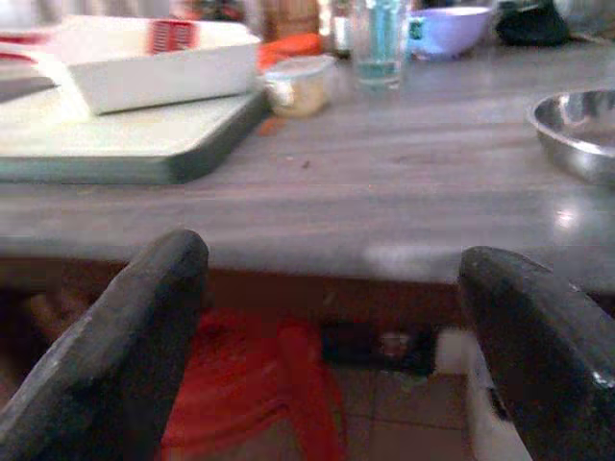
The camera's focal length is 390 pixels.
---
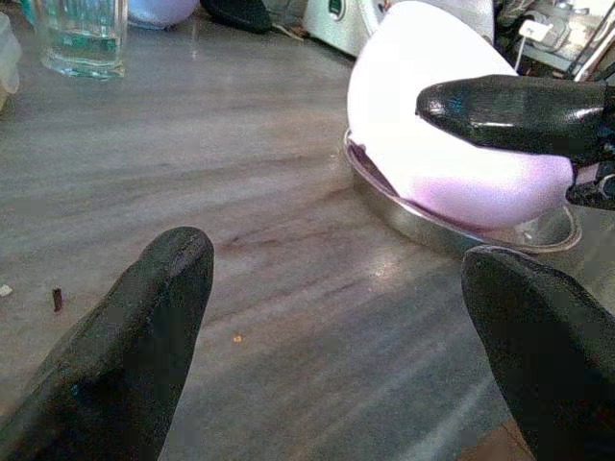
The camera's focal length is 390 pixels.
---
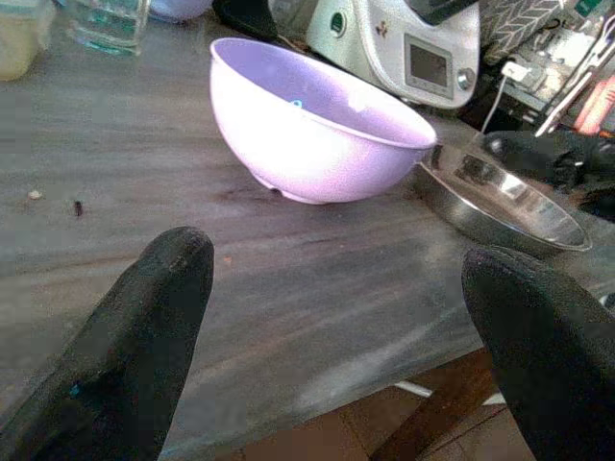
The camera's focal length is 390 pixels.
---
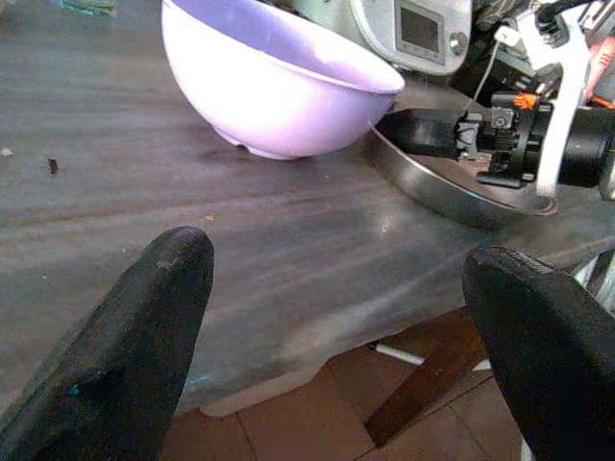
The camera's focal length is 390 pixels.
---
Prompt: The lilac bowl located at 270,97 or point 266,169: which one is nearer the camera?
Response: Should be the lilac bowl located at 270,97.

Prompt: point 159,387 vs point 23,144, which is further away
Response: The more distant is point 23,144.

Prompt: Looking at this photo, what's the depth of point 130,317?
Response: Looks like 2.4 inches.

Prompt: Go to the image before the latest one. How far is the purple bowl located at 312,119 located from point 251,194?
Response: Straight line: 2.8 inches.

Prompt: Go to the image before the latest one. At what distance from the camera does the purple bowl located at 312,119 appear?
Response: Its depth is about 6.7 inches.

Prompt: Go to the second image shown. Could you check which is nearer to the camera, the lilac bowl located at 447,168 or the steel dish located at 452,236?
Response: The lilac bowl.

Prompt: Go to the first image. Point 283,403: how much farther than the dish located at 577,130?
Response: It's 9.8 inches deeper.

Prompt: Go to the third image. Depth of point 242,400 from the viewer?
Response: Depth: 4.8 inches.

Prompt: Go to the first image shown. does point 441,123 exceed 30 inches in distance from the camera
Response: No.

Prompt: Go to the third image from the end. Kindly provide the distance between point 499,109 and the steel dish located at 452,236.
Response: Around 2.9 inches.

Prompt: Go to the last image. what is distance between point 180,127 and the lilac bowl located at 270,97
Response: Close to 2.9 inches.

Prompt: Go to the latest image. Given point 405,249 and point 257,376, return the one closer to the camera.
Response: Point 257,376 is the nearer one.

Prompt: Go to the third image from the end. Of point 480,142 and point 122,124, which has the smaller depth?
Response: That would be point 480,142.

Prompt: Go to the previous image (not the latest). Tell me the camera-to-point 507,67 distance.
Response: 32.6 inches from the camera.

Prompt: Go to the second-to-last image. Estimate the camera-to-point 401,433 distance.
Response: About 30.9 inches from the camera.

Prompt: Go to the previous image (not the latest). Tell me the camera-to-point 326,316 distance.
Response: About 6.6 inches from the camera.

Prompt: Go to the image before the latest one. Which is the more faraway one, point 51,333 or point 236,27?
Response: My answer is point 236,27.

